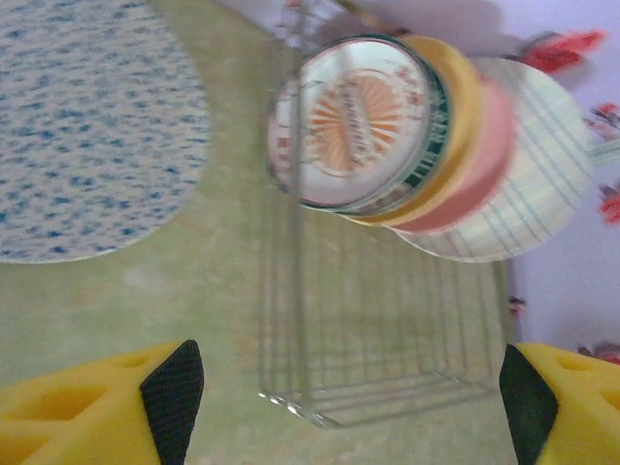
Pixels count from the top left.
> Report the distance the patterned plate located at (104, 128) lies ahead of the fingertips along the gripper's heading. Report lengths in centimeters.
24.8 cm
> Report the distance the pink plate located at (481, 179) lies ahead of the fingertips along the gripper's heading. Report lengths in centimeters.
33.8 cm
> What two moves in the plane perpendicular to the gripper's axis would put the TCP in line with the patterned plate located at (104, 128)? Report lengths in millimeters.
left by 197 mm and down by 39 mm
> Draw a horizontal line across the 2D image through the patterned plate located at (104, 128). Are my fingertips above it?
no
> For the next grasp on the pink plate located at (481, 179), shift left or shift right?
right
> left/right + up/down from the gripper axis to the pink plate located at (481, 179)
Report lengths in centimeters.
right by 13.3 cm and down by 12.4 cm
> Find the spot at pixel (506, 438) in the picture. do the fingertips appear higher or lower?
higher
